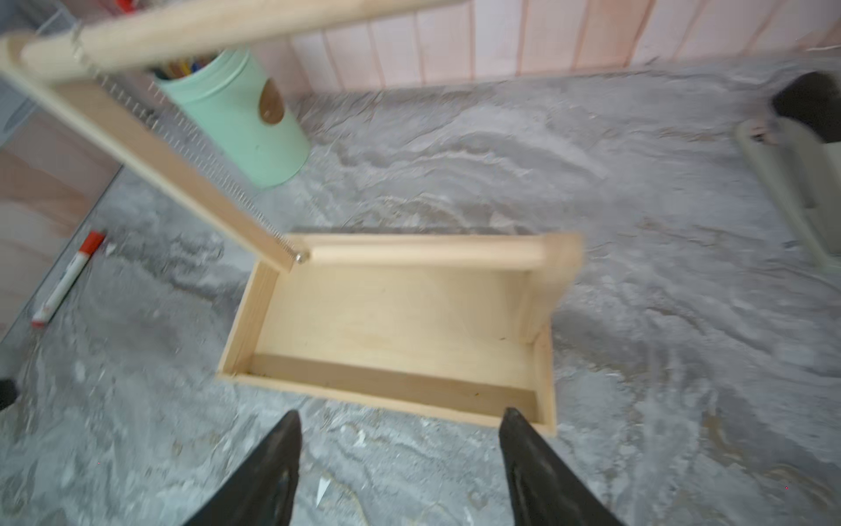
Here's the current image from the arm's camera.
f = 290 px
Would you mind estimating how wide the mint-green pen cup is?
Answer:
0.095 m
